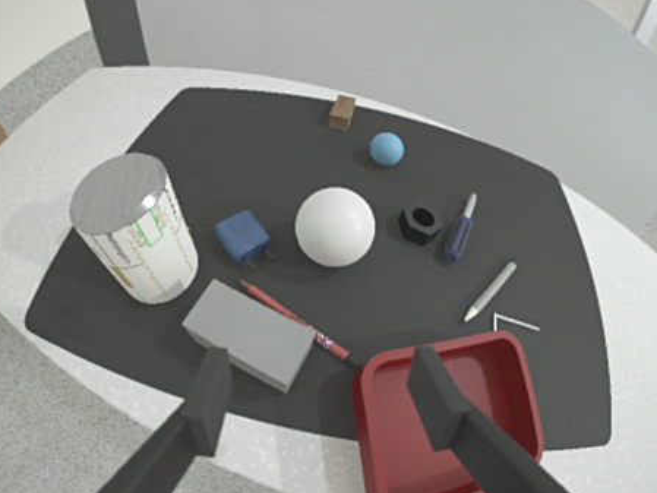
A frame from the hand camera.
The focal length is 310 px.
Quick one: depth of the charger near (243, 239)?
Approx. 26.6 centimetres
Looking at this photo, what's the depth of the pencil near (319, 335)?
Approx. 23.8 centimetres
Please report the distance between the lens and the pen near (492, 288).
Approx. 28.4 centimetres
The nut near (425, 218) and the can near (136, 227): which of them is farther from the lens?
The nut
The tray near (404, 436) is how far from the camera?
Approx. 20.4 centimetres
